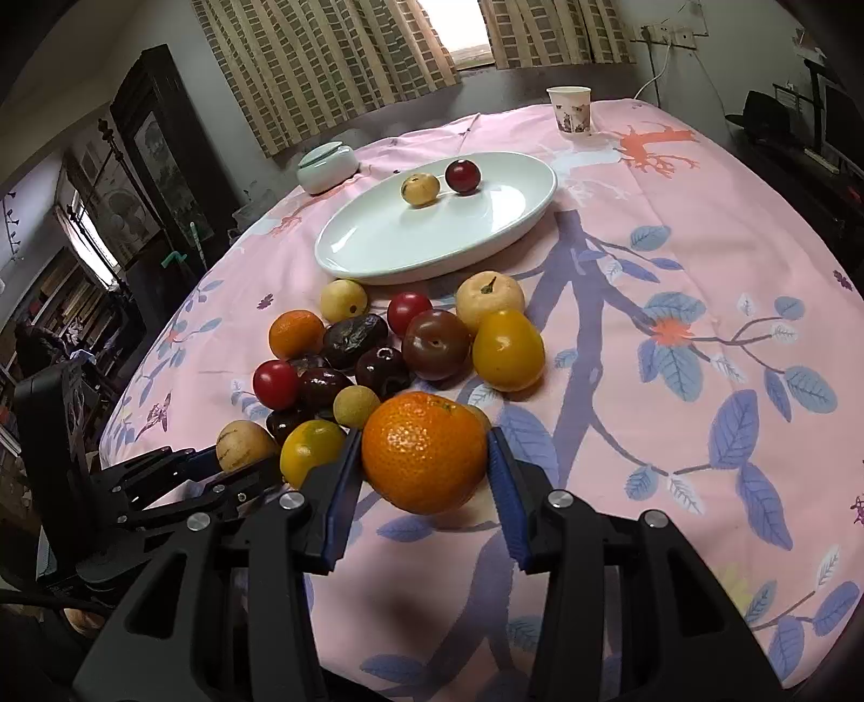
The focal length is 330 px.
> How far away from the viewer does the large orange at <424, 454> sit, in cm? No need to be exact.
Around 10 cm.
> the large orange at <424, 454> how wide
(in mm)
42 mm
